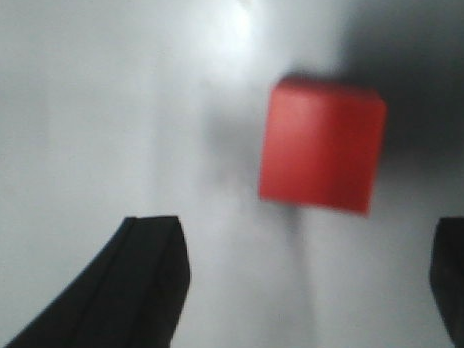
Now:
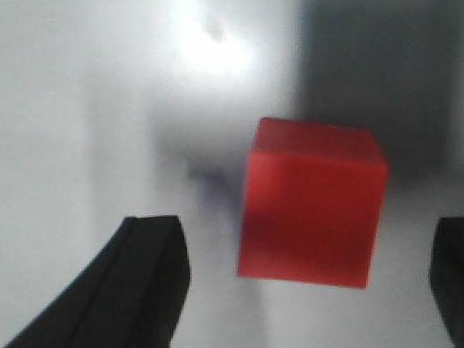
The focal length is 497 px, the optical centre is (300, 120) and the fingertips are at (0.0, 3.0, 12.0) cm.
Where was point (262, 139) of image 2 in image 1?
[281, 84]
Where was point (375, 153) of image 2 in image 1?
[376, 97]
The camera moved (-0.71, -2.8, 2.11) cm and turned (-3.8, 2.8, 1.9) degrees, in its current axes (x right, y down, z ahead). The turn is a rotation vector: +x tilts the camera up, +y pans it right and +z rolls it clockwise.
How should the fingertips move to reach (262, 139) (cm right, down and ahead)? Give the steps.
Same point in image 1: (281, 84)
Lens distortion: small
Corrected for the turn = (281, 84) rotated by (3.8, -2.8, -1.9) degrees = (255, 52)
Parallax in y = 52 - 139 = -87 px
Pixels from centre = 52 - 120 = -68 px
Depth = (focal length · move down - pixels from centre · move ahead) / parallax = (497 · (-2.8) - (-68) · 2.11) / (-87) = (-1391.6 - (-143.48)) / (-87) = -1248.12 / (-87) = 14.3 cm
Right of the camera = (x - centre x) · depth / focal length = (262 - 300) · 14.3 / 497 = -1.1 cm
Down from the camera = (y - centre y) · depth / focal length = (139 - 120) · 14.3 / 497 = 0.5 cm
Offset = (right, down, depth) - fingertips = (-1.1, 0.5, 14.3) - (0.0, 3.0, 12.0) = (-1.1, -2.5, 2.3) cm
Would closing now pinch that exact spot? no
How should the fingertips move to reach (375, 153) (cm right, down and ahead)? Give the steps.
Same point in image 1: (376, 97)
Lens distortion: small
Corrected for the turn = (376, 97) rotated by (3.8, -2.8, -1.9) degrees = (350, 62)
Parallax in y = 62 - 153 = -91 px
Pixels from centre = 62 - 120 = -58 px
Depth = (focal length · move down - pixels from centre · move ahead) / parallax = (497 · (-2.8) - (-58) · 2.11) / (-91) = (-1391.6 - (-122.38)) / (-91) = -1269.22 / (-91) = 13.9 cm
Right of the camera = (x - centre x) · depth / focal length = (375 - 300) · 13.9 / 497 = 2.1 cm
Down from the camera = (y - centre y) · depth / focal length = (153 - 120) · 13.9 / 497 = 0.9 cm
Offset = (right, down, depth) - fingertips = (2.1, 0.9, 13.9) - (0.0, 3.0, 12.0) = (2.1, -2.1, 1.9) cm
Would closing now pinch that exact spot? no
